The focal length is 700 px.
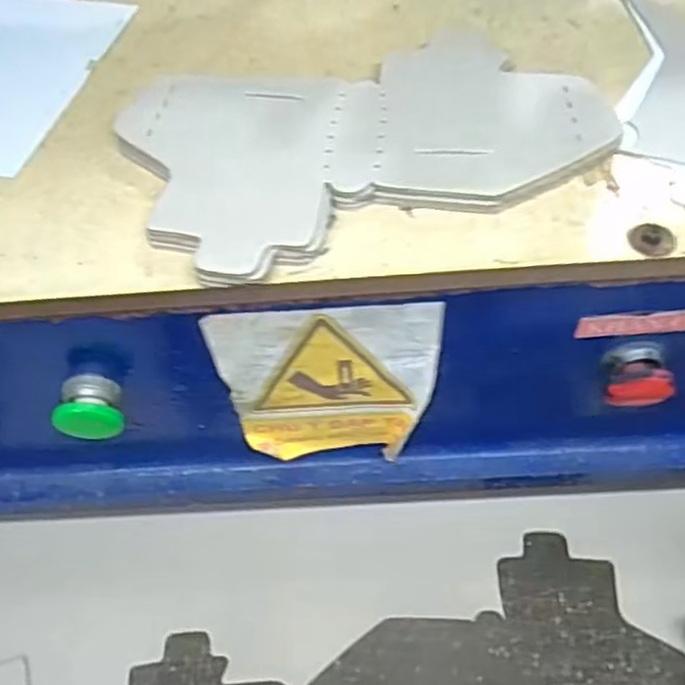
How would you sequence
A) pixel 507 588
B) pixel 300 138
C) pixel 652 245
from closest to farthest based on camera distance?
pixel 652 245
pixel 300 138
pixel 507 588

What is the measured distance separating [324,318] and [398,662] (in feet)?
1.09

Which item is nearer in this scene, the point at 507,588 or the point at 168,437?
the point at 168,437

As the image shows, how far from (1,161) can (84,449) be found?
0.20 metres

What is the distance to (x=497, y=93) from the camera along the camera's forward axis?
1.406 ft

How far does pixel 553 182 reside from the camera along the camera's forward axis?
0.39m

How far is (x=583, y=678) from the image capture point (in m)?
0.55

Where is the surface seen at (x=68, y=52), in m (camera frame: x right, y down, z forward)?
(-0.197, -0.208, 0.506)

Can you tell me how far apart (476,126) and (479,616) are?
38.9cm

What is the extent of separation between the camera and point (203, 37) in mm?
507

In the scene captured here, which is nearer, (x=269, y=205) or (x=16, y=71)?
(x=269, y=205)

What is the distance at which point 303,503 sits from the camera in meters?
0.53

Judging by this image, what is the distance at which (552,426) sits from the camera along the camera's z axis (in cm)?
51.7

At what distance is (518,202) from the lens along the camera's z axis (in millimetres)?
393

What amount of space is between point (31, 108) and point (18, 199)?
0.08m

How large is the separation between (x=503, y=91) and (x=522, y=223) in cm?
9.7

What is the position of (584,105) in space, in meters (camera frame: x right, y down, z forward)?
(0.143, -0.140, 0.417)

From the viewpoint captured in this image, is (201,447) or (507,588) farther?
(507,588)

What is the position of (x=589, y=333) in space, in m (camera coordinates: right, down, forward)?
(0.135, -0.005, 0.387)

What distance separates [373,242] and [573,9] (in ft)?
0.84

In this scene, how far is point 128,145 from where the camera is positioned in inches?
17.12

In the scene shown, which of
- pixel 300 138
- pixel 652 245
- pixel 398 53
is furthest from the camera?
pixel 398 53

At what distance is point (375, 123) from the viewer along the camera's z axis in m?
0.42
